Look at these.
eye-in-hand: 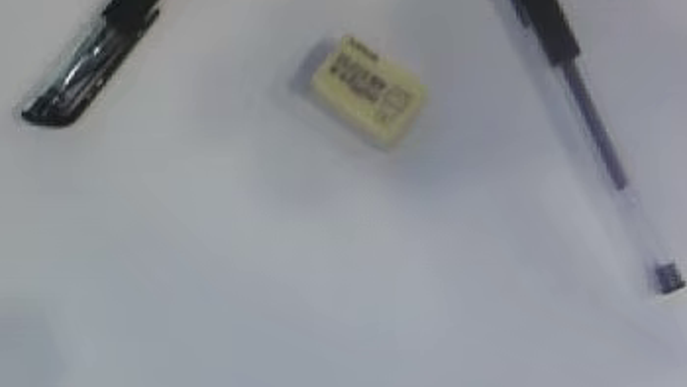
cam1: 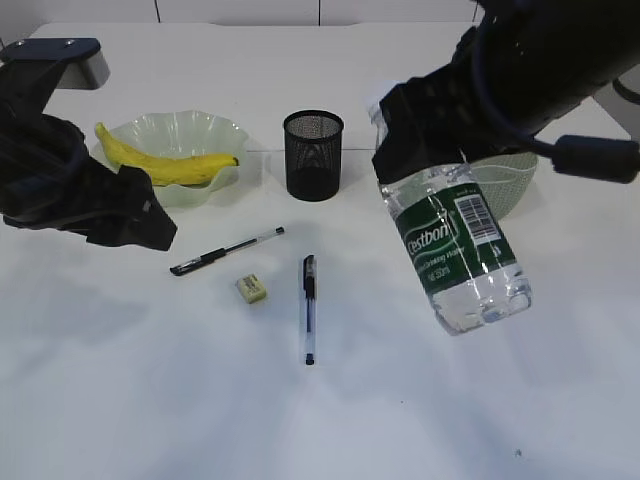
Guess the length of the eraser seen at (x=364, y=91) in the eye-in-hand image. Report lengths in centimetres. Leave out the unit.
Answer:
3.4
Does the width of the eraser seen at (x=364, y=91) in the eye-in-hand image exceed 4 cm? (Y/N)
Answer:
N.
